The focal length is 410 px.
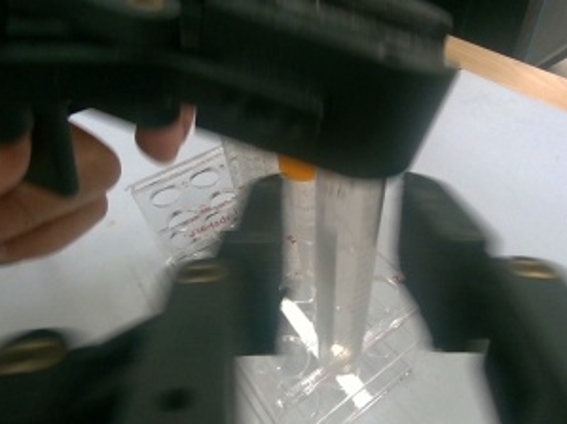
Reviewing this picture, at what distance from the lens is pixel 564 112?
0.37m

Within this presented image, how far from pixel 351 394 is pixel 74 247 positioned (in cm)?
21.9

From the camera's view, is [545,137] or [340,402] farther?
[545,137]

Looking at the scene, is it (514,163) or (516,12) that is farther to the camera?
(516,12)

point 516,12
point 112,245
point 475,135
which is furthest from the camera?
point 516,12

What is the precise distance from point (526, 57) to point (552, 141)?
4.295 ft

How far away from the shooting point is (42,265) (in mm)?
297

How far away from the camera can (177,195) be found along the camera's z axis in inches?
9.26

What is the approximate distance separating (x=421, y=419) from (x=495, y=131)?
0.875 feet

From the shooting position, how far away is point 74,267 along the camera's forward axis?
0.959ft

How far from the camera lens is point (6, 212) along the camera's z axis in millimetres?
123

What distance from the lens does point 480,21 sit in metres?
1.28

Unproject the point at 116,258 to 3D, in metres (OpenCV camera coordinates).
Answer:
(-0.116, 0.032, 0.296)

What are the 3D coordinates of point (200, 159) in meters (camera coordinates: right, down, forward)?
(-0.050, -0.031, 0.253)

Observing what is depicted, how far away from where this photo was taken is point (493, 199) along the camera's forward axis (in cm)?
30.1

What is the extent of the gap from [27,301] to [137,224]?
85mm

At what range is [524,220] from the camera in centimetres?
28.4
